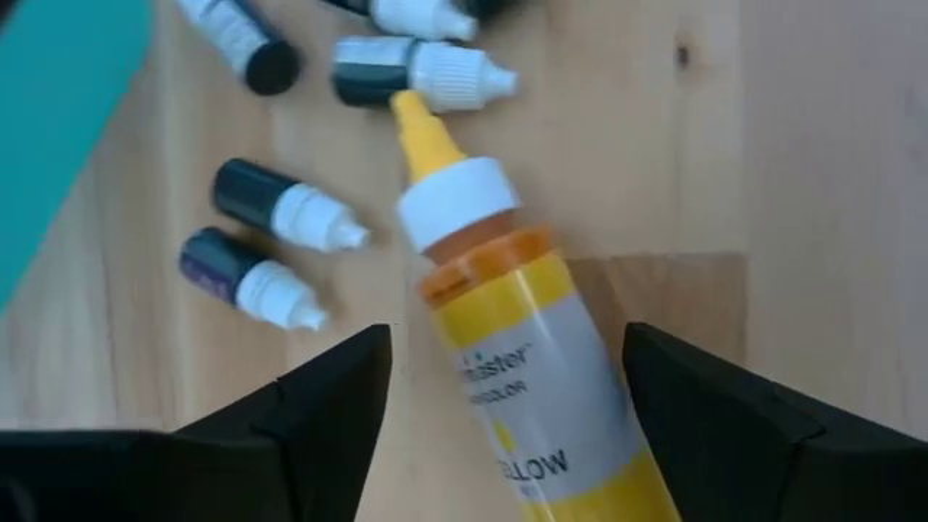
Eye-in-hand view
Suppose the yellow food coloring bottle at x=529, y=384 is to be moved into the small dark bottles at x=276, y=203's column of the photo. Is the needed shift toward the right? no
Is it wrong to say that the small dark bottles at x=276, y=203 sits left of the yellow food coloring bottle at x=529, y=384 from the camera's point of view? no
